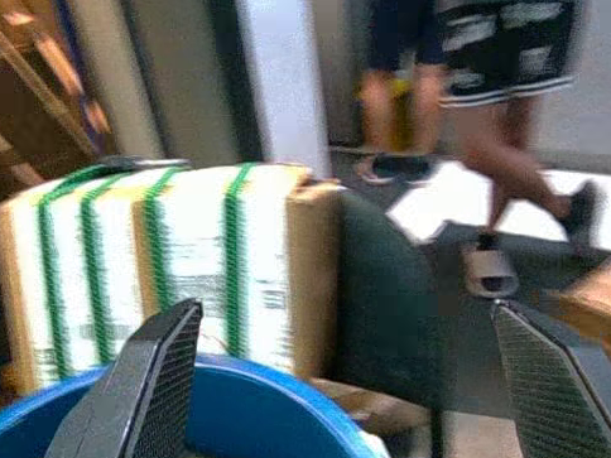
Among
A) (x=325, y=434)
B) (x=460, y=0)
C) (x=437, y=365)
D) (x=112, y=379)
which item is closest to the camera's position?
(x=112, y=379)

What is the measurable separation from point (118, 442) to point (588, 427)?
6.8 centimetres

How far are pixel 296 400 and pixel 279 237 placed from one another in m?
0.105

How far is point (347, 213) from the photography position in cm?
40.7

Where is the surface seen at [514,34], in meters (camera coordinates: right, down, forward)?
(0.400, -0.373, 0.986)

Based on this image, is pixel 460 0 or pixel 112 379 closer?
pixel 112 379

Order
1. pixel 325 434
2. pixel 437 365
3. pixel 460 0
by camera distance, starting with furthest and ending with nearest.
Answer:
pixel 460 0, pixel 437 365, pixel 325 434

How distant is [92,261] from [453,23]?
0.910 m

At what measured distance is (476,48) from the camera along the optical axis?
1.012 meters

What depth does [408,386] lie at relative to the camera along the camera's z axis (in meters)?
0.410

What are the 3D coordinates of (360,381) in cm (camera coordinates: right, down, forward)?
(4.6, 12.9, 42.3)

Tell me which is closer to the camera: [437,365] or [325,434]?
[325,434]

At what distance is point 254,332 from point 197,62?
2.175 feet

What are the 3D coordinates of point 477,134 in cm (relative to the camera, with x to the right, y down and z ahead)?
(36.2, -19.9, 107.8)

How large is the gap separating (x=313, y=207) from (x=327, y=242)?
0.113 feet

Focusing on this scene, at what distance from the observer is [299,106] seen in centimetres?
104.4

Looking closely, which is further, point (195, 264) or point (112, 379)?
point (195, 264)

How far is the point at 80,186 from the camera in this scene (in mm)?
396

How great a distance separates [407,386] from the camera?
0.410 metres

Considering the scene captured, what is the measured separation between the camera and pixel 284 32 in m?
0.978

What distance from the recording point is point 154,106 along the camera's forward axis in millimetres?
834

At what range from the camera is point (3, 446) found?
1.005 ft

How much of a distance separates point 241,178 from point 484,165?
0.876 m
